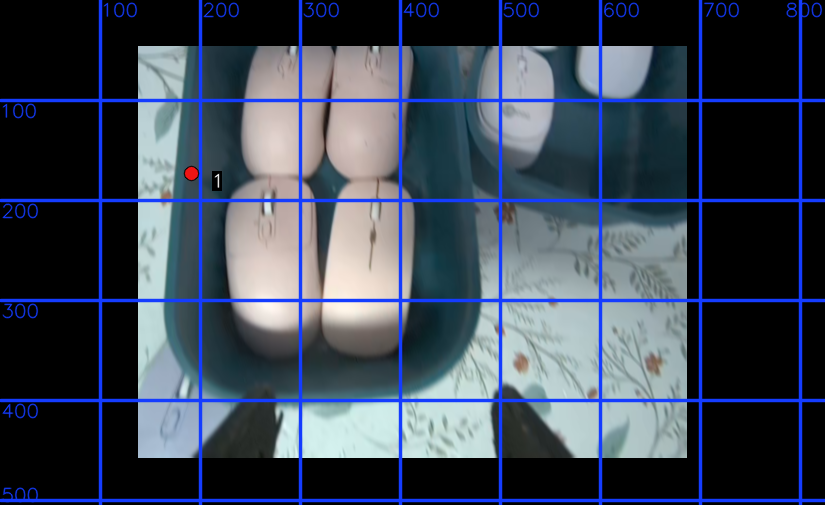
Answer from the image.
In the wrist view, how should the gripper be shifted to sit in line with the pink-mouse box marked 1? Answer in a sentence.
To line the gripper up with the pink-mouse box marked 1, it should move 4.6 inches to the left and 0.5 inches up.
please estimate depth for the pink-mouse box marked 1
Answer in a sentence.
The pink-mouse box marked 1 appears at a camera distance of 8.2 inches.
